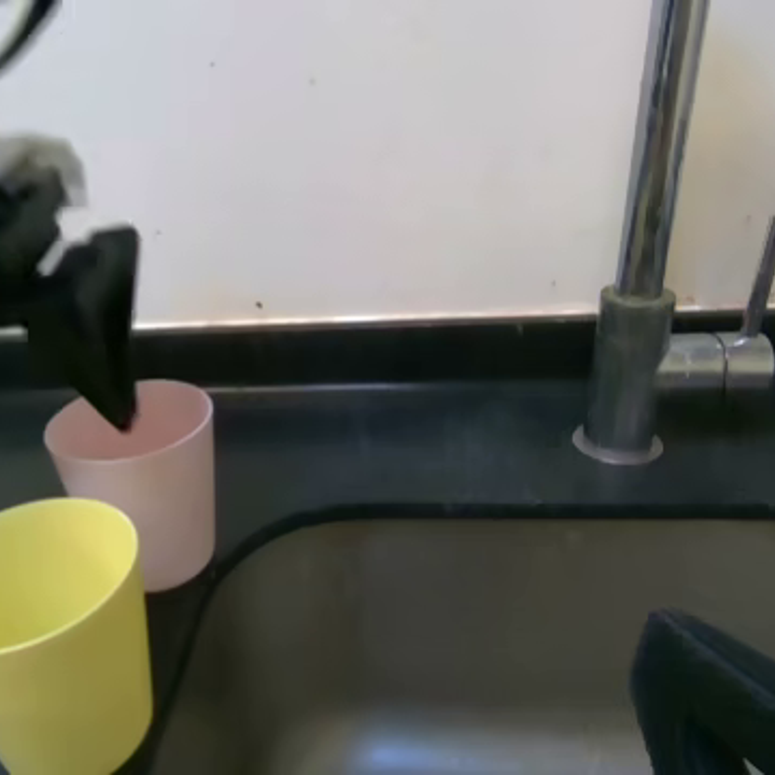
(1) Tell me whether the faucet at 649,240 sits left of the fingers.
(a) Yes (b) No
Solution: (b) No
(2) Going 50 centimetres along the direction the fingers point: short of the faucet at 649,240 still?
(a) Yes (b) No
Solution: (b) No
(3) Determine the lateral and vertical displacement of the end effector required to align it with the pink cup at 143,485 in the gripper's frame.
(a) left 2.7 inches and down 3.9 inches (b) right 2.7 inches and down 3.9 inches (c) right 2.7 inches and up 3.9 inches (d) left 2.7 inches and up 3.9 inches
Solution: (a) left 2.7 inches and down 3.9 inches
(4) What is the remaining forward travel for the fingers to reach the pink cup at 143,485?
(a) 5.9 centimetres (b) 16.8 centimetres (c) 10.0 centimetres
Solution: (b) 16.8 centimetres
